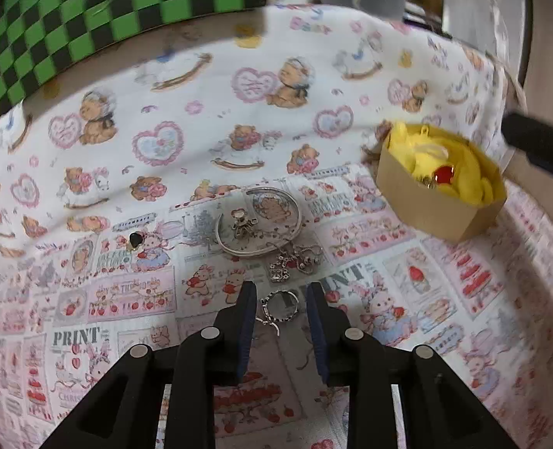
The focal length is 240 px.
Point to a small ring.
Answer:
(280, 306)

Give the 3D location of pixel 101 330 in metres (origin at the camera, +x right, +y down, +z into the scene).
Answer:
(-0.114, 0.068, 0.112)

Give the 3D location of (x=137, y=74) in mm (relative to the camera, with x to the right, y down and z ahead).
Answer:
(-82, -89, 101)

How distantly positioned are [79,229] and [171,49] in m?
0.173

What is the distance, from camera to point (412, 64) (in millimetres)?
144

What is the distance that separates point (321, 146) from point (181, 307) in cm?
16.1

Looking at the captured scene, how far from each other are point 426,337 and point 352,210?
0.108m

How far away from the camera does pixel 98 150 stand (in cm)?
12.3

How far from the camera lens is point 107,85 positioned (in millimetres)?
97

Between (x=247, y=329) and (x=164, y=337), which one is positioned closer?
(x=247, y=329)

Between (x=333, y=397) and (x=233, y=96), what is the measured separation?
18.3 cm

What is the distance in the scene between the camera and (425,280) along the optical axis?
0.132 m

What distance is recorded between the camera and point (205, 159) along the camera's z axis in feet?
0.545

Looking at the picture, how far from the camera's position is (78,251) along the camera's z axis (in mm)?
158

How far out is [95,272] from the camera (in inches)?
5.61

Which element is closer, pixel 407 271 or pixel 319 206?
pixel 407 271

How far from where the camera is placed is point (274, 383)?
0.101 metres

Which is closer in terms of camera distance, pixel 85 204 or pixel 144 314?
pixel 144 314

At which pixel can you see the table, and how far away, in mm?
(416, 279), 133 mm
